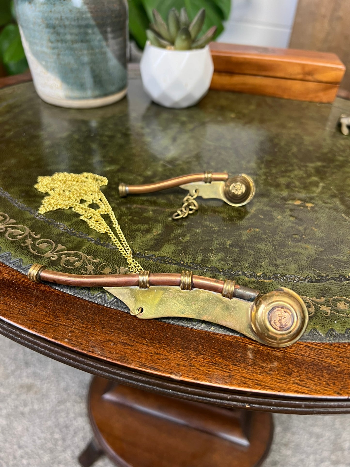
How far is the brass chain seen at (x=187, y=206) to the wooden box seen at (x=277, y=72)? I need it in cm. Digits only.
21.4

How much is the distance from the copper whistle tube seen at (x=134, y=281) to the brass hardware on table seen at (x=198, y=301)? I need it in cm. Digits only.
3.2

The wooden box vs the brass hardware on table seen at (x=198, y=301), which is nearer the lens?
brass hardware on table

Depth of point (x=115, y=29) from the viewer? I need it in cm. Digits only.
39.2

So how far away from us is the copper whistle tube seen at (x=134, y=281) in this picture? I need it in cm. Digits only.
24.5

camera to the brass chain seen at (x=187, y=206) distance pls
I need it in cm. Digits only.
31.1

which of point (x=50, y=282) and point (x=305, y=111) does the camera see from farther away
point (x=305, y=111)

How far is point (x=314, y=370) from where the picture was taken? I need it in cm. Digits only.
22.8

